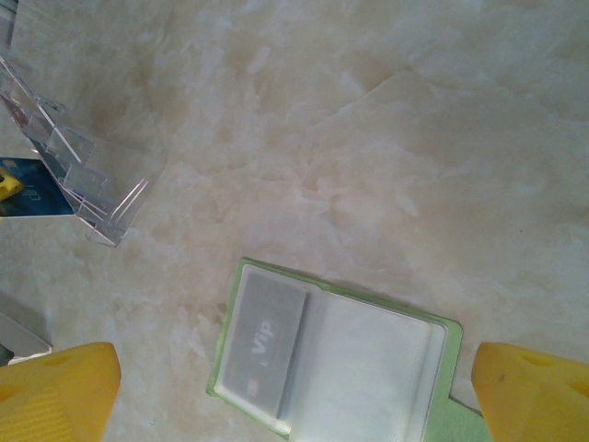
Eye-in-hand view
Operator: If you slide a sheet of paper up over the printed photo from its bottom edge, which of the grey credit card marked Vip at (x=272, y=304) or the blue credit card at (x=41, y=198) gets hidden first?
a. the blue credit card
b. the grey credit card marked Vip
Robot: b. the grey credit card marked Vip
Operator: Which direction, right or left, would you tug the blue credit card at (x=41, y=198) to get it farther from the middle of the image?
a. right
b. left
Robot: b. left
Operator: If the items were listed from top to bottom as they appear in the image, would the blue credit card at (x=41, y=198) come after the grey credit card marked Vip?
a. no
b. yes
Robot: a. no
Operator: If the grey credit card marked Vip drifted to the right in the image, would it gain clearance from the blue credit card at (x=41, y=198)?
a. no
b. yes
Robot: b. yes
